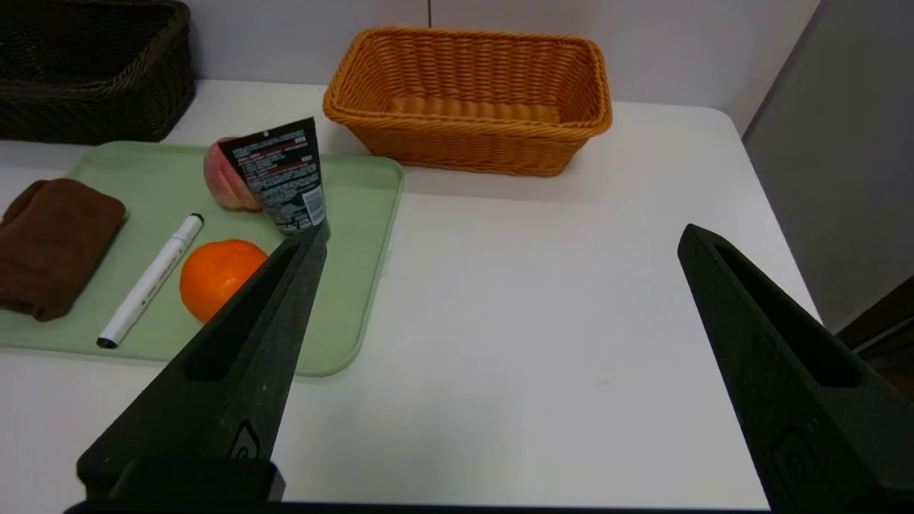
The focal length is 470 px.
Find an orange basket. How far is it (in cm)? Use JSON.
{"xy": [483, 102], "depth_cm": 60.3}
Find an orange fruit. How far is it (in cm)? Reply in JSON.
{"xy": [223, 263], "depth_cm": 35.7}
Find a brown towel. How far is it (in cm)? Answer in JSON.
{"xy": [61, 218], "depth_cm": 41.4}
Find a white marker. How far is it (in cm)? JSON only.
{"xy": [141, 295], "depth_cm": 40.6}
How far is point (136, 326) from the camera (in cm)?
40.0
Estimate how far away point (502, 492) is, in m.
0.320
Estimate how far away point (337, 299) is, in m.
0.419
